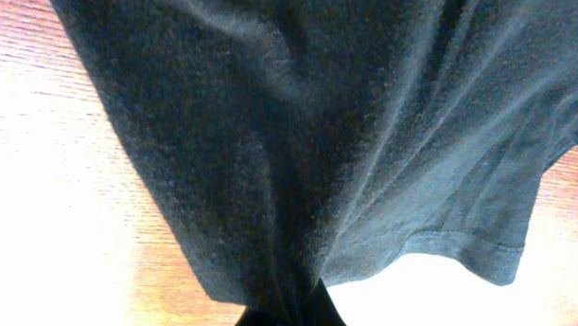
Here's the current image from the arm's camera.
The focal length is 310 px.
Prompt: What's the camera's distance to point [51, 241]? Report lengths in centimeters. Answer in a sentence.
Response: The camera is separated from point [51, 241] by 14.7 centimeters.

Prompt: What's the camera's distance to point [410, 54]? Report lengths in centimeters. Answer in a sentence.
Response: The camera is separated from point [410, 54] by 11.7 centimeters.

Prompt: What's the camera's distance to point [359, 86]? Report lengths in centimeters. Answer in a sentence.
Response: The camera is separated from point [359, 86] by 11.8 centimeters.

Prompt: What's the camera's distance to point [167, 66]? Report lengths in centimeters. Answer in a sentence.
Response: The camera is separated from point [167, 66] by 11.2 centimeters.

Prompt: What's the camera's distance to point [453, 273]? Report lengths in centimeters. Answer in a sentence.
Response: The camera is separated from point [453, 273] by 20.0 centimeters.

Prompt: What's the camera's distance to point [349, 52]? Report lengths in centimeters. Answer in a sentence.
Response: The camera is separated from point [349, 52] by 11.4 centimeters.

